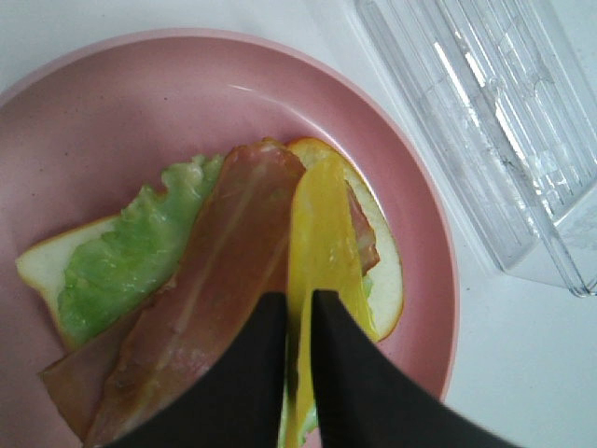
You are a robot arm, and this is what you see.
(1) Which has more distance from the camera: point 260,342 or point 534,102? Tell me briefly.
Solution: Probably point 534,102.
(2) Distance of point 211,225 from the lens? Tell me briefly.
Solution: Roughly 16.6 cm.
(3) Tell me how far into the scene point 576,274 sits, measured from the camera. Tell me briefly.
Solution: 21.5 cm, roughly.
